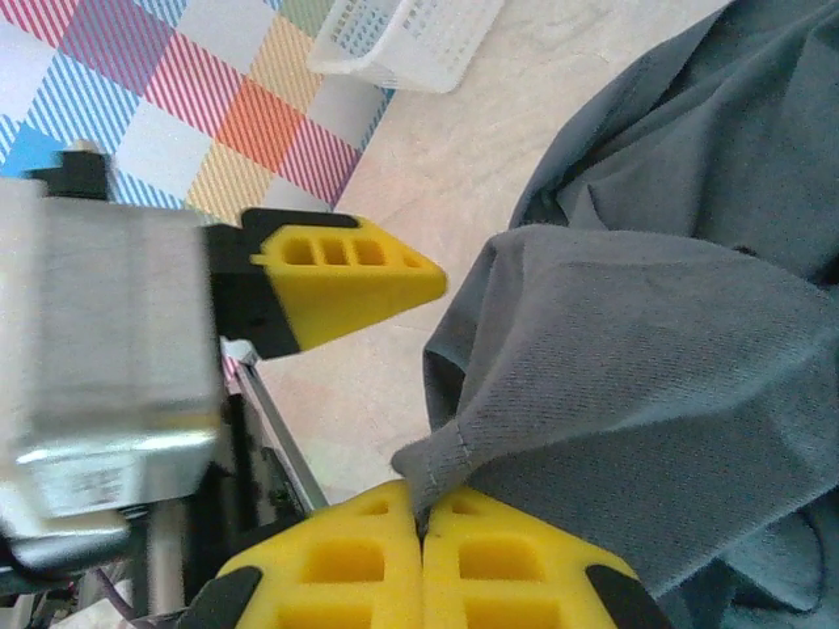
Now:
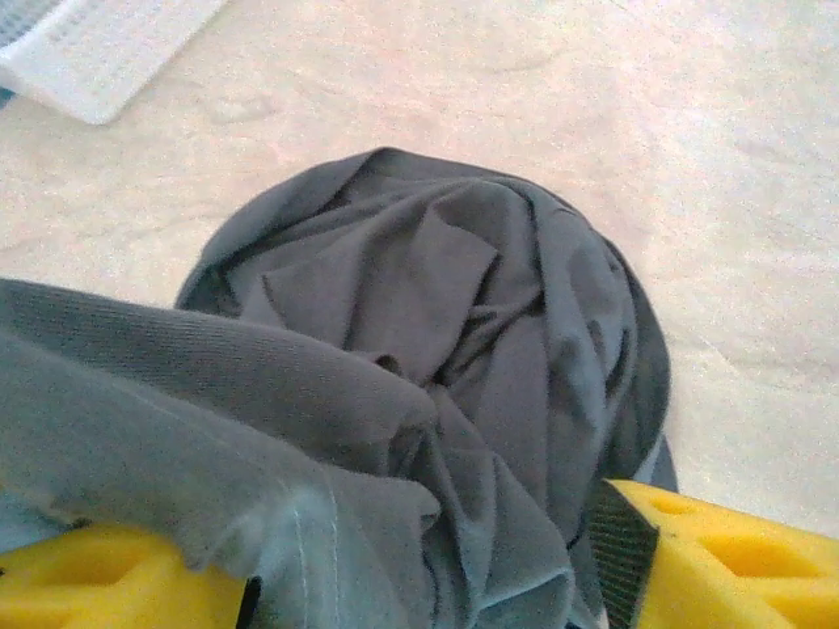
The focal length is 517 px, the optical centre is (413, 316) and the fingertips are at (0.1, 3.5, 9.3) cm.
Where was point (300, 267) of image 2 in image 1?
[633, 170]
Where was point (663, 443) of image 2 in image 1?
out of view
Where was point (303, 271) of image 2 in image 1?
[636, 173]
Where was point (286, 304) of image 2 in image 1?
[616, 214]
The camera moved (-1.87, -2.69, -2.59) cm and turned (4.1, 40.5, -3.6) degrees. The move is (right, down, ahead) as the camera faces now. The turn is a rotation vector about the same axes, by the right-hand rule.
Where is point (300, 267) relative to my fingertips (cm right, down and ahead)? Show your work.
In image 1: (633, 170)
Lens distortion: small
Without the rotation = (633, 170) rotated by (-4.1, -40.5, 3.6) degrees = (257, 217)
Parallax in y = 217 - 267 = -50 px
Pixels from centre = 217 - 316 = -99 px
Depth = (focal length * move down - pixels from centre * move ahead) / parallax = (517 * (-2.69) - (-99) * (-2.59)) / (-50) = (-1390.73 - 256.41) / (-50) = -1647.14 / (-50) = 32.9 cm
Right of the camera = (x - centre x) * depth / focal length = (300 - 413) * 32.9 / 517 = -7.2 cm
Down from the camera = (y - centre y) * depth / focal length = (267 - 316) * 32.9 / 517 = -3.1 cm
Offset = (right, down, depth) - fingertips = (-7.2, -3.1, 32.9) - (0.1, 3.5, 9.3) = (-7.3, -6.6, 23.6) cm
Would the fingertips close on that exact spot? no
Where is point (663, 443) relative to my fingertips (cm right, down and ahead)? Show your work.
In image 1: out of view, so can't triangulate
Depth by eye ≈ 25.4 cm
Right of the camera = (x - centre x) * depth / focal length = (663 - 413) * 25.4 / 517 = 12.3 cm
Down from the camera = (y - centre y) * depth / focal length = (443 - 316) * 25.4 / 517 = 6.2 cm
Offset = (right, down, depth) - fingertips = (12.3, 6.2, 25.4) - (0.1, 3.5, 9.3) = (12.2, 2.7, 16.1) cm
Would the fingertips close on that exact spot? no
